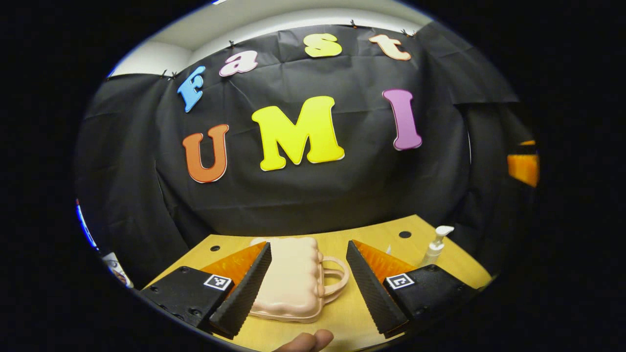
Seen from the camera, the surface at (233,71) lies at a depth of 535 mm.
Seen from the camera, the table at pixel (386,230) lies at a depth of 560 mm.
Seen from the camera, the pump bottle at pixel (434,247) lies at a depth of 219 mm.
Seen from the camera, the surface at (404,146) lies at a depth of 523 mm.
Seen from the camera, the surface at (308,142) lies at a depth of 570 mm.
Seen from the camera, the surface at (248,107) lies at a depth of 567 mm.
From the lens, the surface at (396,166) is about 554 mm away.
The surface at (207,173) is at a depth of 612 mm.
